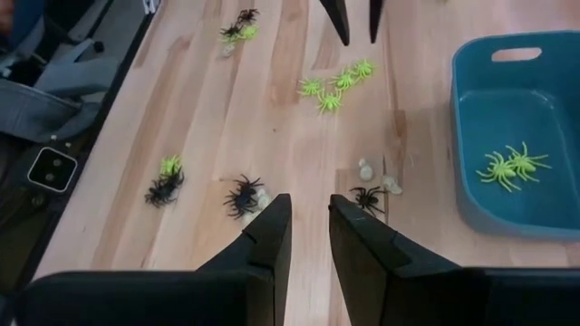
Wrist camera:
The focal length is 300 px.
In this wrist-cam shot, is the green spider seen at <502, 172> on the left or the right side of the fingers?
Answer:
Right.
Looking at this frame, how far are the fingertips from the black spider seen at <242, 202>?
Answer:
0.187 m.
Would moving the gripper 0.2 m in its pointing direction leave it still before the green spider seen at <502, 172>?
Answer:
No.
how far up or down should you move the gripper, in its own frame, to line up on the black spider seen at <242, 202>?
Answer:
Down: 0.083 m.
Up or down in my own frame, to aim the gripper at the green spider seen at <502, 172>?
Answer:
Down.
